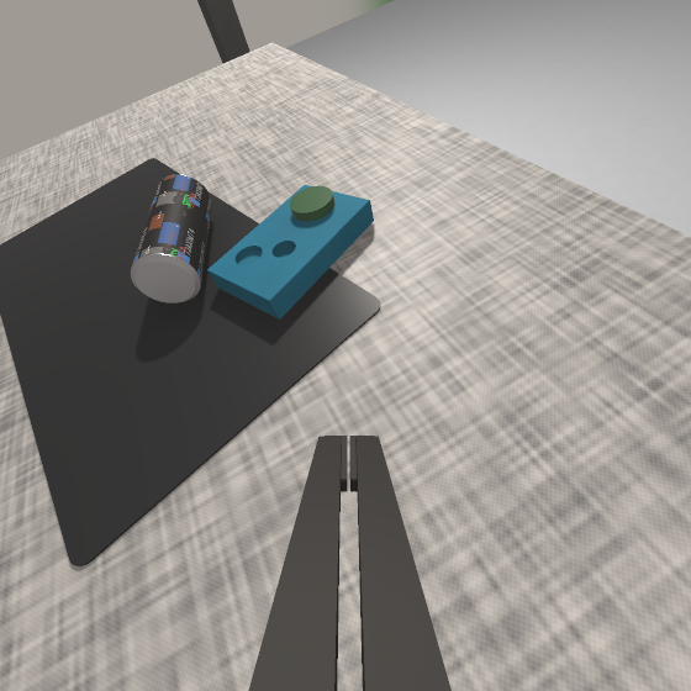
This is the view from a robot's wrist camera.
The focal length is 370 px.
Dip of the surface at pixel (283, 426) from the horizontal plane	0°
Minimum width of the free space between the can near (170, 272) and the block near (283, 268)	0.006m
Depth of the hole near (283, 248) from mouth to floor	0.008m
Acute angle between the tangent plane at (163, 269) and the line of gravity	0°
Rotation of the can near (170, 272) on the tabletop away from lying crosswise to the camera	81°
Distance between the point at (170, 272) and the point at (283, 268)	0.091m
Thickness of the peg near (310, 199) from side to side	0.040m
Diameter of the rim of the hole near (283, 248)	0.021m
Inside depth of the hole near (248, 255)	0.006m
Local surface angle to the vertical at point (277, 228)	90°
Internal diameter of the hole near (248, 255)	0.025m
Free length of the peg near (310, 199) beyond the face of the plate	0.009m
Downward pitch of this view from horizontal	52°
